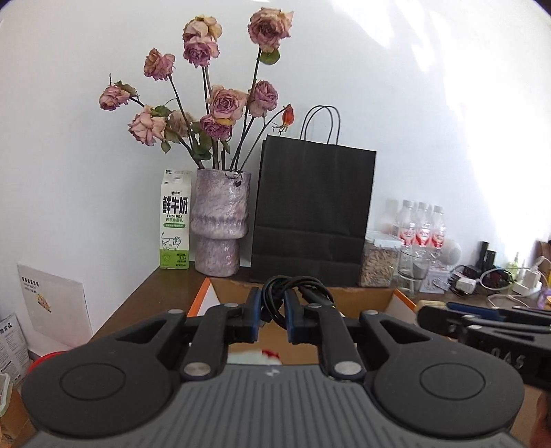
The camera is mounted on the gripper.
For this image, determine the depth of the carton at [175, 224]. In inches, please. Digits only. 22.2
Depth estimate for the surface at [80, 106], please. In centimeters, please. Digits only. 56.9
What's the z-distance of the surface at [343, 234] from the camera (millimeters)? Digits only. 565
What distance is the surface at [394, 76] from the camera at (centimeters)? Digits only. 59.4
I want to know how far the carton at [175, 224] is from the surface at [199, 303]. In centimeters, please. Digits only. 29.7
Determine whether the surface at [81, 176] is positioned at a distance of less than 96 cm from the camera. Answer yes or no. Yes
